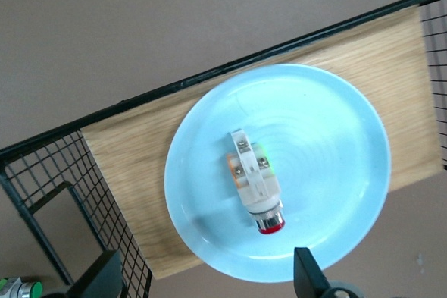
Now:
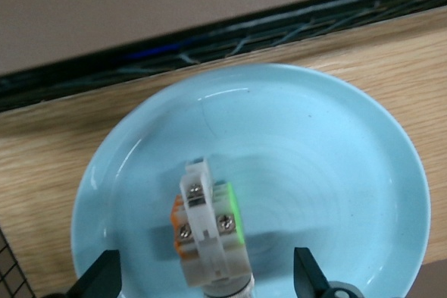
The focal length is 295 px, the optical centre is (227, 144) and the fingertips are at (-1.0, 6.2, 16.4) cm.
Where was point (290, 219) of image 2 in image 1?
[300, 164]
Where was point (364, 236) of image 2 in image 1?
[350, 172]
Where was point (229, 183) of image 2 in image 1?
[259, 143]
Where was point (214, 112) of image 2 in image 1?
[244, 99]
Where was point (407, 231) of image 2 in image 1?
[377, 164]
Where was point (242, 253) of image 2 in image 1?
[274, 180]
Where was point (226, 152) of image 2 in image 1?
[254, 123]
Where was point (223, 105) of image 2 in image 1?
[249, 93]
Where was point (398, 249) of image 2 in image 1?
[373, 178]
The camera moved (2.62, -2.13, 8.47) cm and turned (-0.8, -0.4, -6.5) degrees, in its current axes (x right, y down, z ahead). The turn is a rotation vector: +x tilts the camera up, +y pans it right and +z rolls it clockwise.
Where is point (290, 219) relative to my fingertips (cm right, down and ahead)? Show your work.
In image 1: (300, 164)
Lens distortion: small
Corrected for the turn = (300, 164) rotated by (0.8, 0.4, 6.5) degrees = (300, 168)
Shift in y = 168 - 219 = -51 px
Pixels from centre = 168 - 144 = 24 px
Depth = (focal length * move down - pixels from centre * move ahead) / shift = (295 * (-2.13) - 24 * 8.47) / (-51) = (-628.35 - 203.28) / (-51) = -831.63 / (-51) = 16.3 cm
Right of the camera = (x - centre x) * depth / focal length = (290 - 227) * 16.3 / 295 = 3.5 cm
Down from the camera = (y - centre y) * depth / focal length = (219 - 144) * 16.3 / 295 = 4.1 cm
Offset = (right, down, depth) - fingertips = (3.5, 4.1, 16.3) - (-1.0, 6.2, 16.4) = (4.5, -2.1, -0.1) cm
Between the fingers? no
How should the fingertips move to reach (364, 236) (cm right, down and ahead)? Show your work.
In image 1: (350, 172)
Lens distortion: small
Corrected for the turn = (350, 172) rotated by (0.8, 0.4, 6.5) degrees = (348, 182)
Shift in y = 182 - 236 = -54 px
Pixels from centre = 182 - 144 = 38 px
Depth = (focal length * move down - pixels from centre * move ahead) / shift = (295 * (-2.13) - 38 * 8.47) / (-54) = (-628.35 - 321.86) / (-54) = -950.21 / (-54) = 17.6 cm
Right of the camera = (x - centre x) * depth / focal length = (364 - 227) * 17.6 / 295 = 8.2 cm
Down from the camera = (y - centre y) * depth / focal length = (236 - 144) * 17.6 / 295 = 5.5 cm
Offset = (right, down, depth) - fingertips = (8.2, 5.5, 17.6) - (-1.0, 6.2, 16.4) = (9.2, -0.7, 1.2) cm
Between the fingers? no
